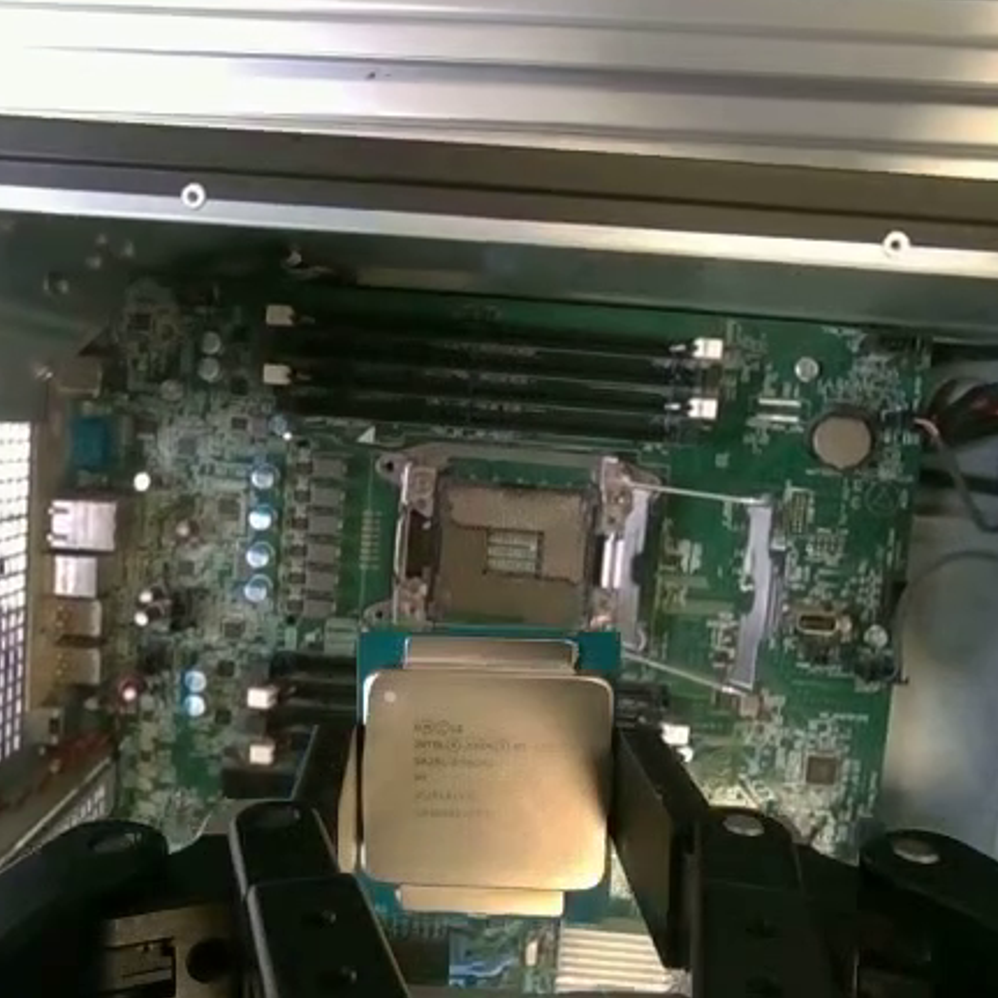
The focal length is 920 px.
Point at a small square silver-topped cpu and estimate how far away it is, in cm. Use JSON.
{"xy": [487, 767], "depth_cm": 14.3}
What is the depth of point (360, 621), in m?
0.342
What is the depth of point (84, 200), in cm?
18.4
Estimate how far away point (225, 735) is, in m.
0.348
